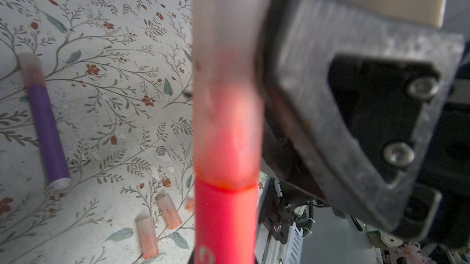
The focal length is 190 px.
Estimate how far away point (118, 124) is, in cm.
23.9
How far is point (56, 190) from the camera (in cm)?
17.1
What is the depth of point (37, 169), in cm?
17.2
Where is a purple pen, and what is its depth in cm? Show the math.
Location: (52, 153)
Opposite edges: (27, 52), (61, 188)
Size in the image = √((61 − 27)² + (188 − 52)²) = 140 px
Actual size ≈ 13.8 cm
Distance from the camera = focal length × actual size ÷ size in the image = 190 × 13.8 ÷ 140 = 18.7 cm
